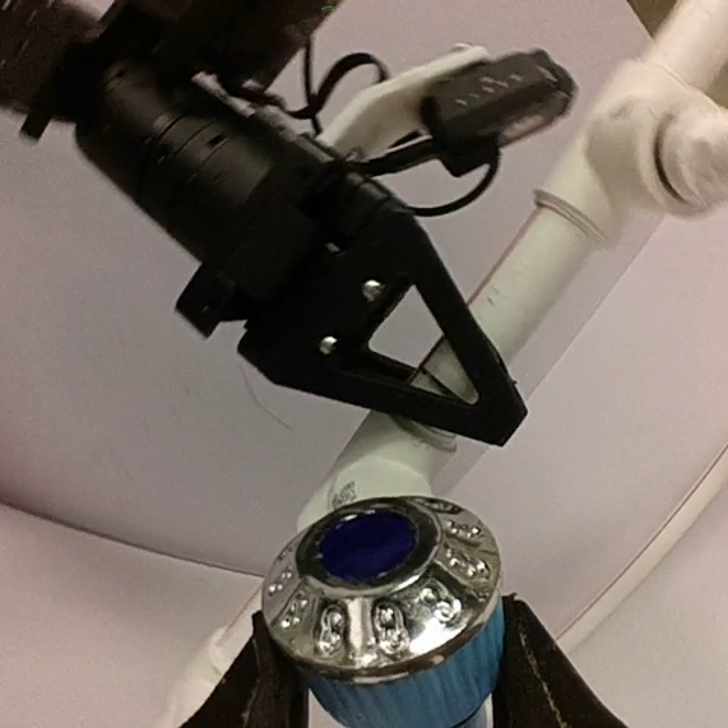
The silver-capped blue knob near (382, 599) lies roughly 3.2cm from the fingertips.
